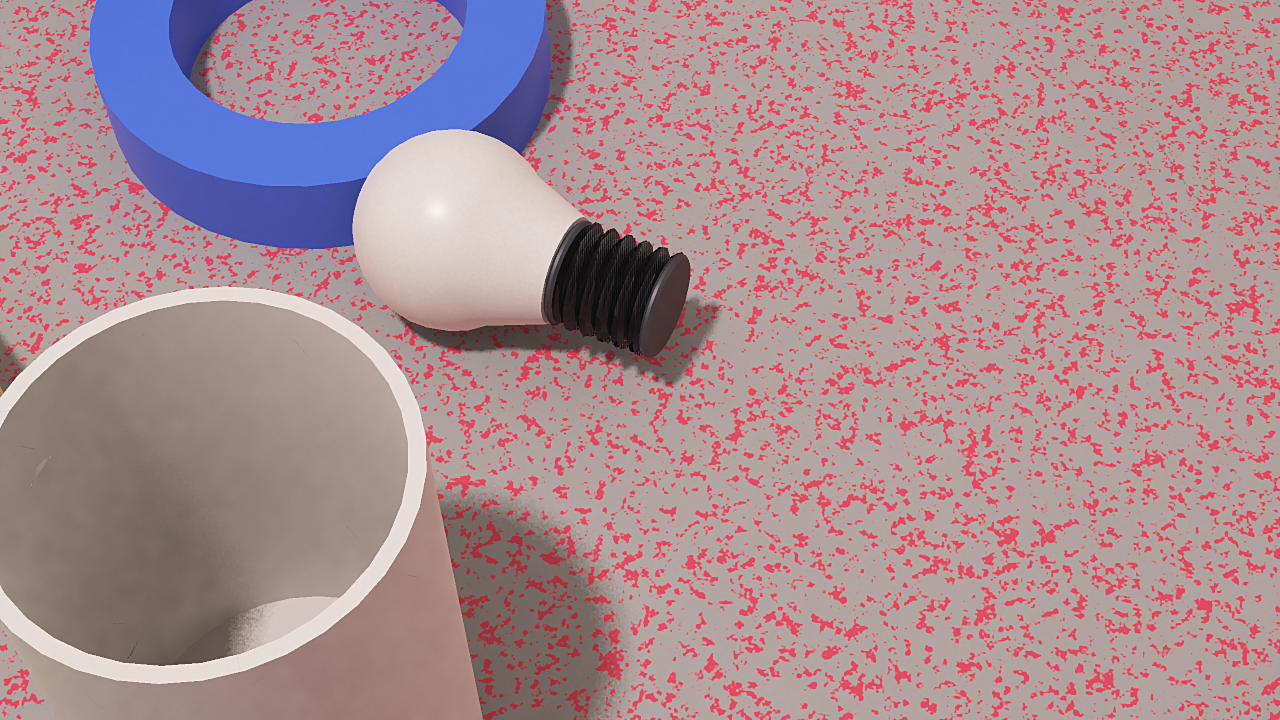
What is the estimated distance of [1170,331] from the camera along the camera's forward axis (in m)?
0.47

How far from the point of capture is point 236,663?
0.30 metres

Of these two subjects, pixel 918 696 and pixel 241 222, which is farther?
pixel 241 222

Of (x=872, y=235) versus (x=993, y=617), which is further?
(x=872, y=235)

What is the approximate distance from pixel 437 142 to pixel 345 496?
0.319 feet

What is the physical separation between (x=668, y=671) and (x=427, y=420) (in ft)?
0.28

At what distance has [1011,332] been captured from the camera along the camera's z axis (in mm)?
473

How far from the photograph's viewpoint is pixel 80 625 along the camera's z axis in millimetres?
376

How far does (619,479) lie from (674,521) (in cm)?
1.7

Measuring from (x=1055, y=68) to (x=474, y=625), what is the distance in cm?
21.7

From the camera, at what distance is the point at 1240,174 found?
499 millimetres

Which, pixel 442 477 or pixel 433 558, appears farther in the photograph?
pixel 442 477

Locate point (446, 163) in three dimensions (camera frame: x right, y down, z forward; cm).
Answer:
(-4.3, -4.4, 44.5)

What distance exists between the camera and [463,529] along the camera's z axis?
0.45m

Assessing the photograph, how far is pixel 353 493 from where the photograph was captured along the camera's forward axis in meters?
0.39

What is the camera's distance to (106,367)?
348 millimetres

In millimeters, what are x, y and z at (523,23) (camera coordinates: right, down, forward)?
(-29, -85, 502)

